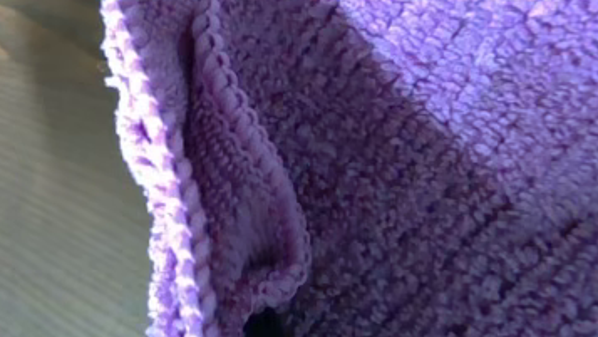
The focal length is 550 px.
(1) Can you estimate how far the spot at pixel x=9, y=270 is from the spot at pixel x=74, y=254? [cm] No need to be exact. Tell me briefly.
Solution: 4 cm or so.
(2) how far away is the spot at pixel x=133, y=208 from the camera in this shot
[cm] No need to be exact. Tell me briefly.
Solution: 17 cm, roughly.
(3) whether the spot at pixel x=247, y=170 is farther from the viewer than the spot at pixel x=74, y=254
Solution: No
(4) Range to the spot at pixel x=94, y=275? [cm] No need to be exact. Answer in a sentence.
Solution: Its depth is about 18 cm.
